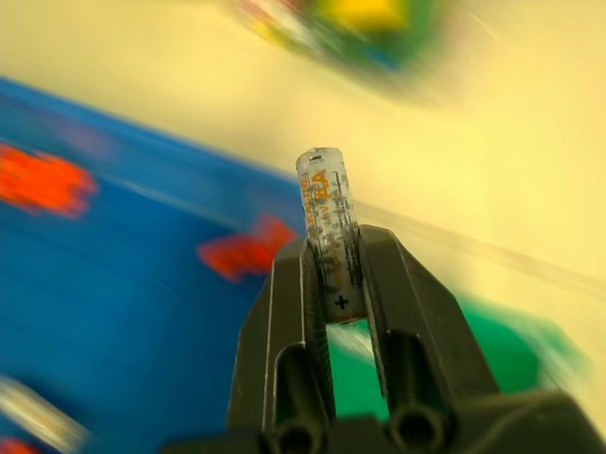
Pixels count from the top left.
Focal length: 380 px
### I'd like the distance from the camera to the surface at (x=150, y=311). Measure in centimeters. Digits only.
20

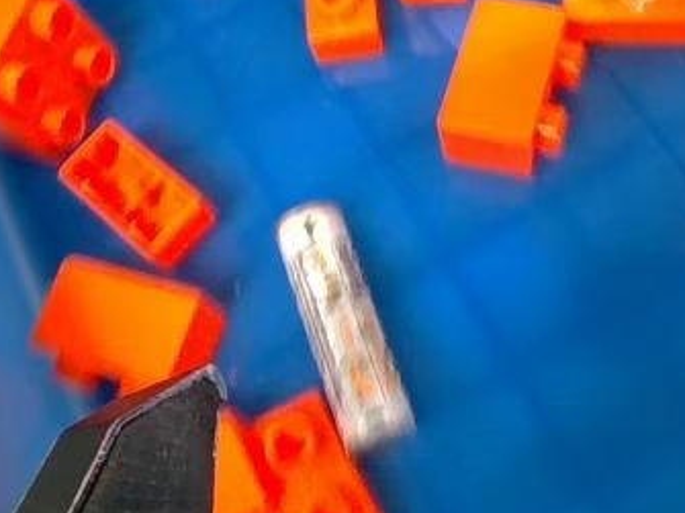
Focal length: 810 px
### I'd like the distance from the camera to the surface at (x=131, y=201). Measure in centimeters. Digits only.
17

